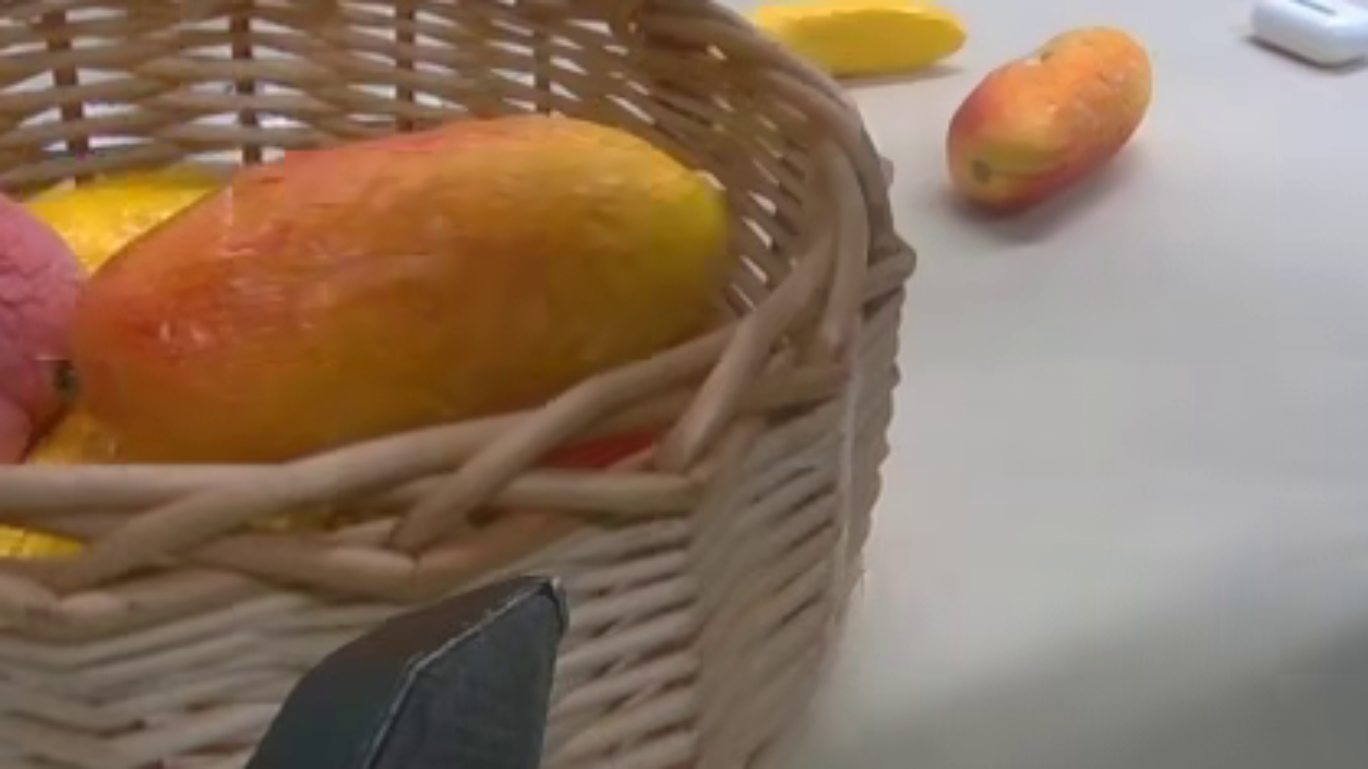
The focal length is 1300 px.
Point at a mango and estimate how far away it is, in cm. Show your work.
Location: (1052, 109)
Edges: (1019, 61), (1081, 177)
Size in the image = √((1081 − 1019)² + (177 − 61)²) = 132 px
True size ≈ 4.3 cm
Depth = focal length × true size / size in the image = 1300 × 4.3 / 132 = 42.3 cm
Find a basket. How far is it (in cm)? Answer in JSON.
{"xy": [27, 721], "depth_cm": 13.6}
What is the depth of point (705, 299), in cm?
21.4
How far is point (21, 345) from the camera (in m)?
0.193
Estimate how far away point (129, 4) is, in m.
0.245
